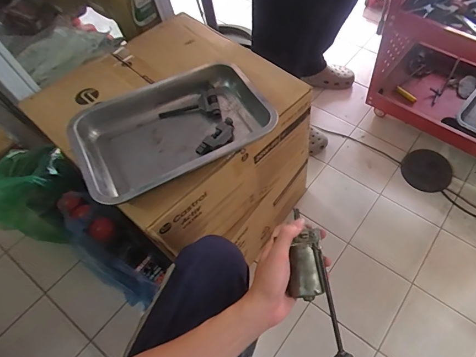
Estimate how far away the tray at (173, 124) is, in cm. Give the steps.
Opposite edges: (79, 169), (254, 88)
Real size ≈ 33.7 cm
Size in pixels = √((254 - 79)² + (169 - 88)²) = 193 px
Focal length ≈ 330 px
Depth = focal length × real size / size in pixels = 330 × 33.7 / 193 = 57.6 cm
